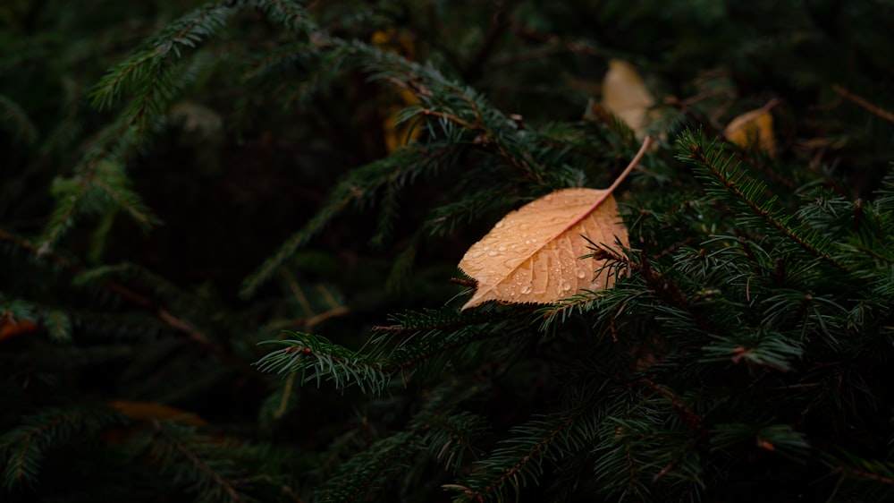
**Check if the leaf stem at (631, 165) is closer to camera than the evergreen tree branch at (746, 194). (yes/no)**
No.

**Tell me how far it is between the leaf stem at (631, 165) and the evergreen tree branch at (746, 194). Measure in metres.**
0.069 metres.

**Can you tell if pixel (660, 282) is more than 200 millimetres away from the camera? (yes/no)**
Yes.

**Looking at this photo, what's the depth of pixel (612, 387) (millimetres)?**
316 millimetres.

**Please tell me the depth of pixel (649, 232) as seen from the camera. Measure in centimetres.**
33.9 centimetres.

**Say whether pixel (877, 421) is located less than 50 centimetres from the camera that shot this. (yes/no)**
Yes.

